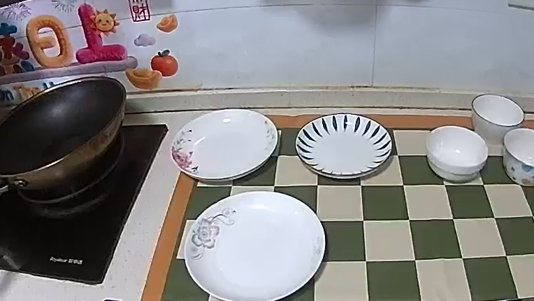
Q1. Hey, how wide's the striped plate?
[a] 9 cm
[b] 68 cm
[c] 35 cm
[d] 18 cm
A1. d

Q2. How far away does the striped plate sit from the point where this was shot?
[a] 487 cm
[b] 271 cm
[c] 150 cm
[d] 84 cm
A2. d

Q3. Quick one: depth of the white dish at pixel (x=256, y=246)?
[a] 66 cm
[b] 206 cm
[c] 364 cm
[d] 117 cm
A3. a

